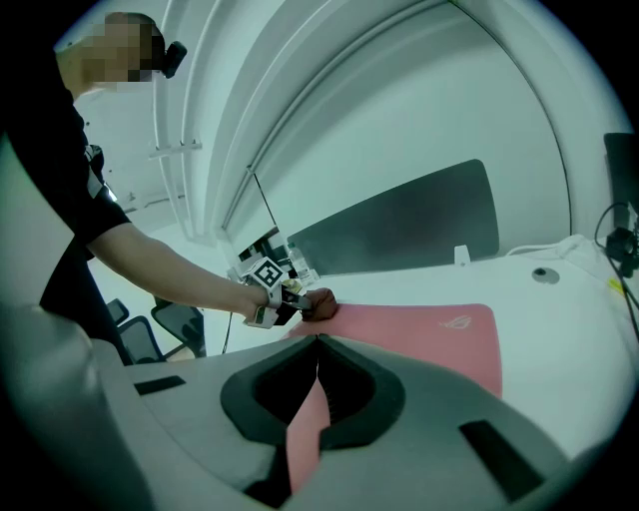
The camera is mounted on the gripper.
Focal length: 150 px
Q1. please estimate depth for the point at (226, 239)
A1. 102.5 in

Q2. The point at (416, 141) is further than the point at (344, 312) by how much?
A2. 2.3 in

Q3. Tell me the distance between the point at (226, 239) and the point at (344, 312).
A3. 114.8 in

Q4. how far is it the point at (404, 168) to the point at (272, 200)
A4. 41.2 in

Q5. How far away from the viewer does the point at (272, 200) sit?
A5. 48.4 in

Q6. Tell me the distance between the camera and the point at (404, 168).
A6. 20.6 in

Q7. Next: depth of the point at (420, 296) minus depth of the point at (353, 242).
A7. -8.8 in

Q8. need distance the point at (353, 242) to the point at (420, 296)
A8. 11.3 in

